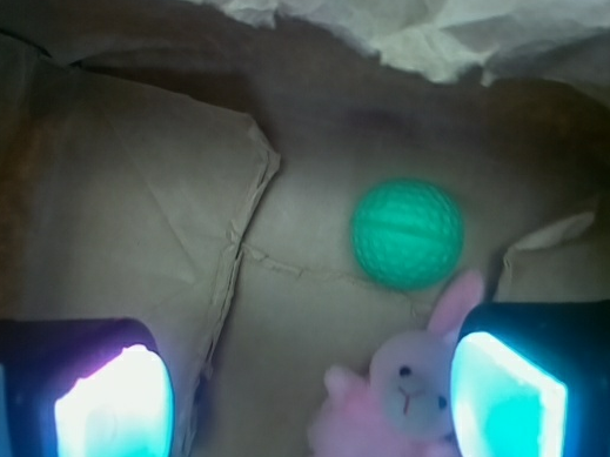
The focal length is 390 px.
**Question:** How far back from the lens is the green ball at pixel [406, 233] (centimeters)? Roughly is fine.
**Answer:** 12 cm

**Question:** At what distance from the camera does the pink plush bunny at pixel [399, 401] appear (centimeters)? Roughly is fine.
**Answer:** 12 cm

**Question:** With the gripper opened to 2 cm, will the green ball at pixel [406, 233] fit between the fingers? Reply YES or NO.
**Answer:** NO

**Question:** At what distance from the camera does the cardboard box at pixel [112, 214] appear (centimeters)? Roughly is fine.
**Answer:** 16 cm

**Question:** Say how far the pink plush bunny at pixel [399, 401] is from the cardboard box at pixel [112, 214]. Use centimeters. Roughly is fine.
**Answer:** 13 cm

